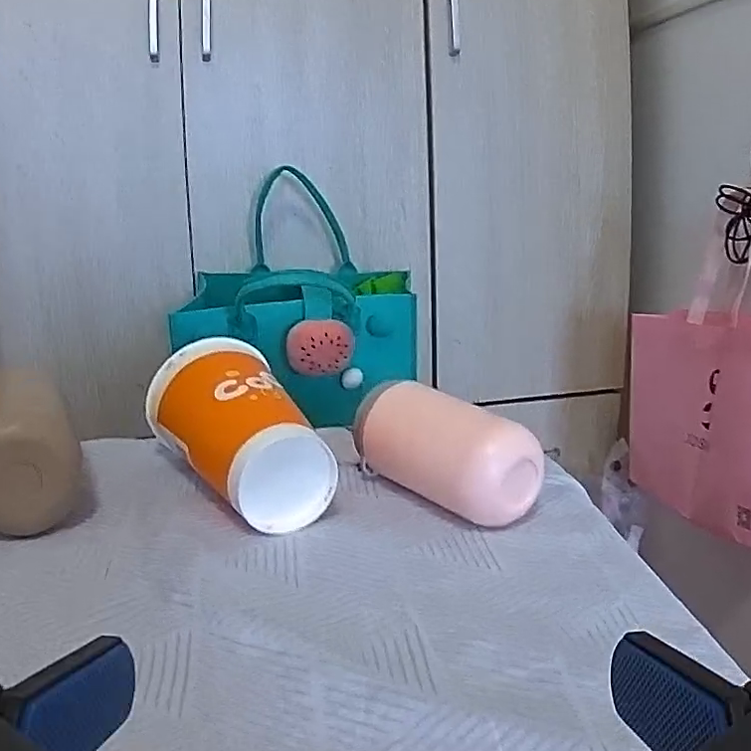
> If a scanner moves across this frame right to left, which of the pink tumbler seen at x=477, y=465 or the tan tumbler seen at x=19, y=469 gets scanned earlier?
the pink tumbler
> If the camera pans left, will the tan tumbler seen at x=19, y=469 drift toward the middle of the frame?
yes
